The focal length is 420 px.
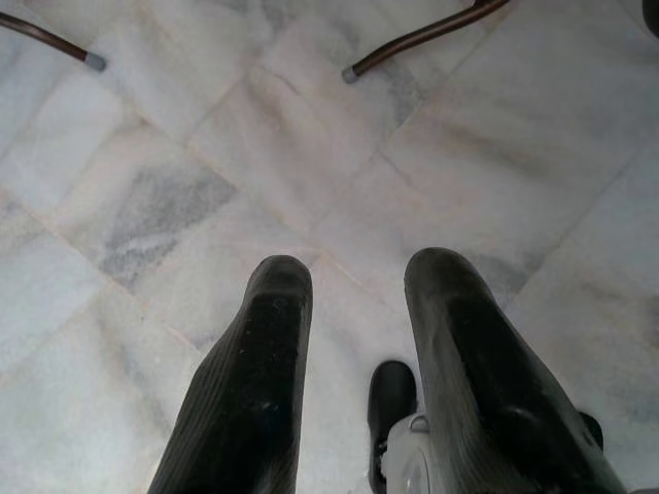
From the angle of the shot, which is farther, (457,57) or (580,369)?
(457,57)

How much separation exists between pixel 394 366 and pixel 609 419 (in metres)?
0.32

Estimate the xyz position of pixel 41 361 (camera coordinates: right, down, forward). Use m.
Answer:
(-0.469, 0.189, 0.679)

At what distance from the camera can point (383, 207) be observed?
0.68 m

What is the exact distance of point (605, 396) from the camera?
2.041ft

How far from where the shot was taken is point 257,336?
0.214 ft

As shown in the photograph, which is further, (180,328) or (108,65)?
(108,65)

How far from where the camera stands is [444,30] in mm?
614

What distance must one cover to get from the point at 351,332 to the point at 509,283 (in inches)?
10.12

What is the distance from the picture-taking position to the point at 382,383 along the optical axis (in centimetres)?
61.5

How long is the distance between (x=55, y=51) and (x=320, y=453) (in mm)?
843

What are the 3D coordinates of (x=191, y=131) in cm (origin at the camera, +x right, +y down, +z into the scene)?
(-24.3, -19.7, 72.7)

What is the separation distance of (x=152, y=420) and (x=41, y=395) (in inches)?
7.44

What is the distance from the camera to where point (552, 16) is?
77.5 cm

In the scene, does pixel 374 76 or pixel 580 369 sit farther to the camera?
pixel 374 76

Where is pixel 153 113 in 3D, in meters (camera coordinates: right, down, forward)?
(-0.312, -0.231, 0.738)

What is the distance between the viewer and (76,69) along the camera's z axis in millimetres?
767

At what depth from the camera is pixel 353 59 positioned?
2.406 ft

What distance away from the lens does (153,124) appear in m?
0.73

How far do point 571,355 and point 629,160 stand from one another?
33.6 centimetres

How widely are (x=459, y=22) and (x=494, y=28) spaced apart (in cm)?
18.5
